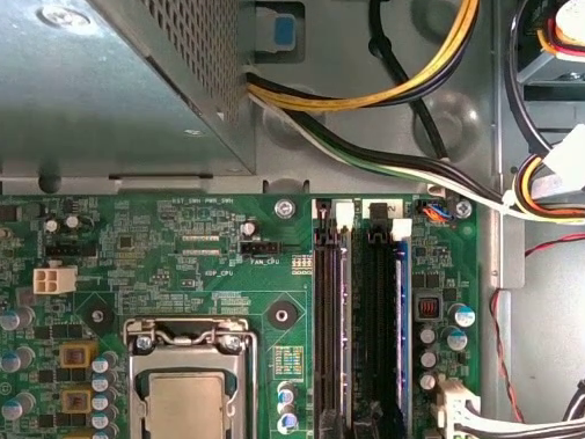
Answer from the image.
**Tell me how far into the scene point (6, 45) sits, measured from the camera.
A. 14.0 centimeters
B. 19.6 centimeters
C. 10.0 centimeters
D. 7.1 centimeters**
D

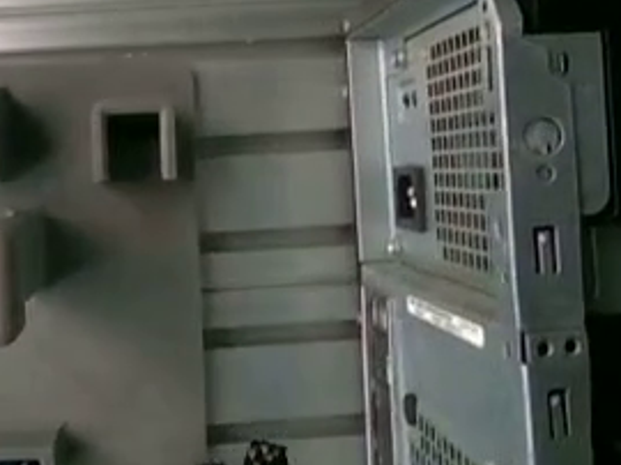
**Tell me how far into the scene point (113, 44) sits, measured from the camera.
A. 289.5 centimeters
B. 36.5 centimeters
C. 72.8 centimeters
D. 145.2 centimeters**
B

